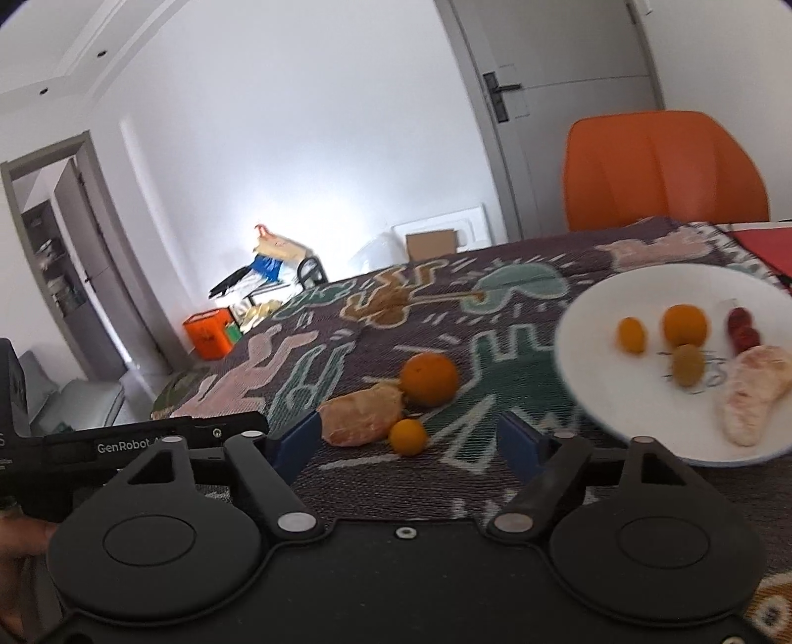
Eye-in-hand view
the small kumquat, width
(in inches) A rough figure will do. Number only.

1

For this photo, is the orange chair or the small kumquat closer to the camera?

small kumquat

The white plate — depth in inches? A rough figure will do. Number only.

10

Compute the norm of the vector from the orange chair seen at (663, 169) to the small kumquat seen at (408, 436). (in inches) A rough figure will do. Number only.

29

